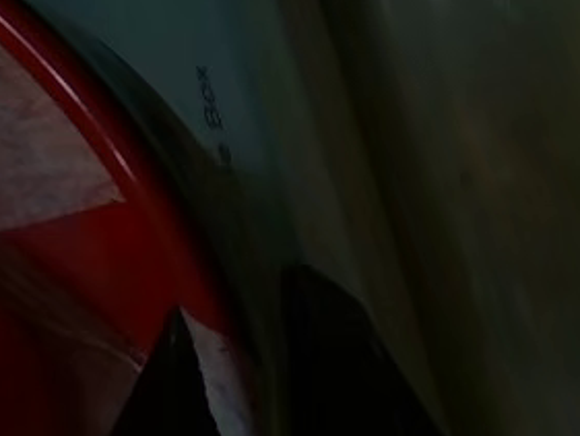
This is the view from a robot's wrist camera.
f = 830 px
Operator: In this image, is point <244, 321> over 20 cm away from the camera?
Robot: No
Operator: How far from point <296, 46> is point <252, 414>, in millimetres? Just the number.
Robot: 347
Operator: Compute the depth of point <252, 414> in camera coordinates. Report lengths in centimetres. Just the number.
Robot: 7
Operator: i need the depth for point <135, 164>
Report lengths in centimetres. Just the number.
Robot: 7
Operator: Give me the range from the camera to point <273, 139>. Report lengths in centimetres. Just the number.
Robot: 38
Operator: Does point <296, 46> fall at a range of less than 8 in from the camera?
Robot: No
